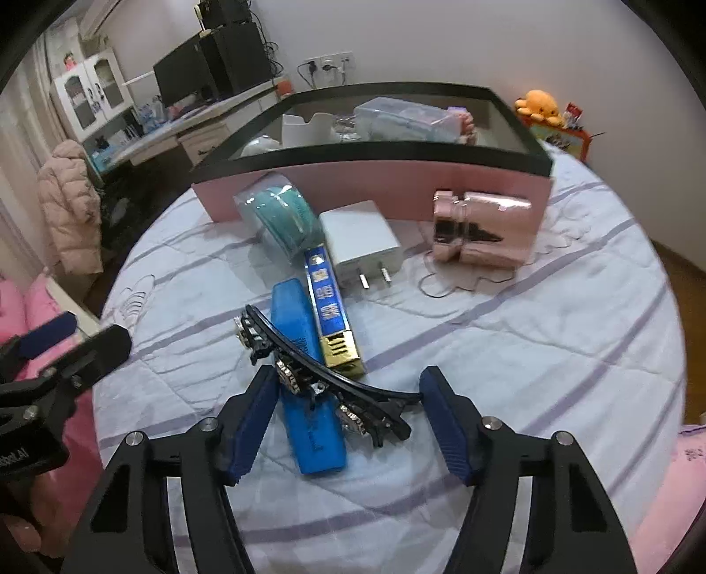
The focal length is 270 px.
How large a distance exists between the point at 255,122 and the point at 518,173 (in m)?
0.28

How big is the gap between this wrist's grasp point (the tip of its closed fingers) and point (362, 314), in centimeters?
3.4

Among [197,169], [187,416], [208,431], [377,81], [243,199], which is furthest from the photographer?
[377,81]

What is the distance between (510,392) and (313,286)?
0.11 meters

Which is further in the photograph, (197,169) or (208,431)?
(197,169)

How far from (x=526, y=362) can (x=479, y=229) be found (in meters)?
0.07

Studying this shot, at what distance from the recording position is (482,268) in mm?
145

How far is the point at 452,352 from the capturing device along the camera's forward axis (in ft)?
0.40

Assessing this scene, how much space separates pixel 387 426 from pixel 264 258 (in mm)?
137

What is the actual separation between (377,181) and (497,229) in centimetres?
8.1

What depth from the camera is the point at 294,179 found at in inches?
6.89

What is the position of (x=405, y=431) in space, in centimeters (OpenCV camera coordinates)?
(2.3, 5.2, 9.9)

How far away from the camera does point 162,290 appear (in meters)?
0.18

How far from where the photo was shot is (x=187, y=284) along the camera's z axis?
7.17 inches

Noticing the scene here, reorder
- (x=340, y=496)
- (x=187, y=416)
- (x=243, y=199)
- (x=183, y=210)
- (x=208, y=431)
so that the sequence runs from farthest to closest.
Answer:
(x=183, y=210), (x=243, y=199), (x=187, y=416), (x=340, y=496), (x=208, y=431)

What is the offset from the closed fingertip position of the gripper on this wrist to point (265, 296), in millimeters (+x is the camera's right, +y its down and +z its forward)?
(-51, -40, 32)

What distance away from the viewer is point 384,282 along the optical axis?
0.15 metres

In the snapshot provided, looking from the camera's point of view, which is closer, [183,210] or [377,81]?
[183,210]

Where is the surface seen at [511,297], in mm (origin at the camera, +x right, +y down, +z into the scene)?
(90, -3, 131)

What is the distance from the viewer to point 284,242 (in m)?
0.15

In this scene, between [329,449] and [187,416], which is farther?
[187,416]

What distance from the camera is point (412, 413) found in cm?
10.8

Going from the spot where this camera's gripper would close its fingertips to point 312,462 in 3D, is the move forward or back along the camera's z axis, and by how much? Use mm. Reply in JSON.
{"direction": "back", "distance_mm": 33}

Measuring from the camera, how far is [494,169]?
130 mm

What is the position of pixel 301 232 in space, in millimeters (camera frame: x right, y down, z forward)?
(-27, -41, 153)

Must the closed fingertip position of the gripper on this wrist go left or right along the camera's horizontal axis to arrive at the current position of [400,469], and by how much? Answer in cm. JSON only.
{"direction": "right", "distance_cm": 2.0}

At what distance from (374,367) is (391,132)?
6.54 inches
